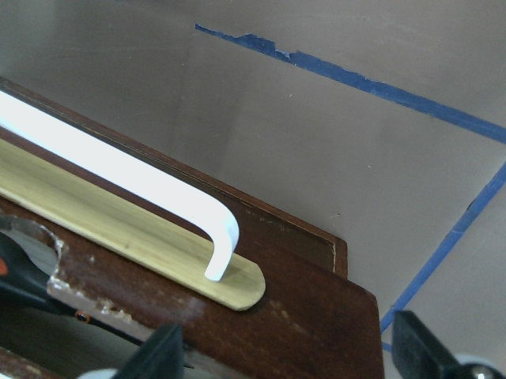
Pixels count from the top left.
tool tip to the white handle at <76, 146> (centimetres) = 11
